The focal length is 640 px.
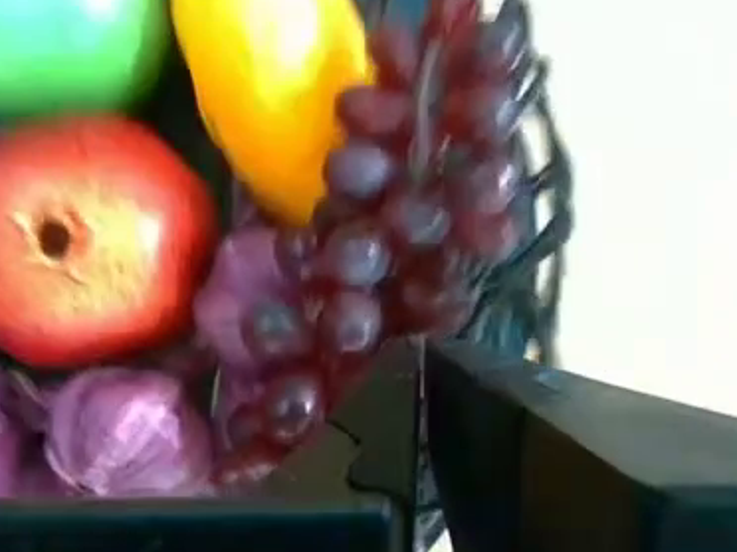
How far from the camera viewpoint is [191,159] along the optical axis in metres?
0.21

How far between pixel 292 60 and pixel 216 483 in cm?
11.9

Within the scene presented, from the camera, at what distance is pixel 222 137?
0.639 feet

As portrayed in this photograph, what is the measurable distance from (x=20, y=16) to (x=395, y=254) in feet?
0.41

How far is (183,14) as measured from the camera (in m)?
0.19

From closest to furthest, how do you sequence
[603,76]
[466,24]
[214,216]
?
1. [466,24]
2. [214,216]
3. [603,76]

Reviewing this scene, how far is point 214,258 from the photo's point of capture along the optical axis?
0.18 metres

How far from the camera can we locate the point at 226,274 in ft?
0.59

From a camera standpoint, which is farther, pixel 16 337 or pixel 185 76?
pixel 185 76

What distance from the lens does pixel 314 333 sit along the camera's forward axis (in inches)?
6.70

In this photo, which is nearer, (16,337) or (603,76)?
(16,337)

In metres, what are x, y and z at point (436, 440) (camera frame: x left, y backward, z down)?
(-0.010, -0.091, 0.023)

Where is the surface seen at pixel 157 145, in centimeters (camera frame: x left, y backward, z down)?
(6.3, -18.8, -3.9)

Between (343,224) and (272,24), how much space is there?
61 millimetres

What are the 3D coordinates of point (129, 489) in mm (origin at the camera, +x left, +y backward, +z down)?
(62, -168, 56)

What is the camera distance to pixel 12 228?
0.16m

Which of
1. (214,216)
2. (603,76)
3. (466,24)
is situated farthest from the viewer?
(603,76)

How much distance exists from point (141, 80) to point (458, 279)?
0.12 m

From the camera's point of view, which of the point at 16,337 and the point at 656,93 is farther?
the point at 656,93

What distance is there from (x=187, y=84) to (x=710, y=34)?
229 mm

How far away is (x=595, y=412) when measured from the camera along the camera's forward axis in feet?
0.20

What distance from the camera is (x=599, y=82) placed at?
0.28 m

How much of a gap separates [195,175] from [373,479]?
0.504 ft
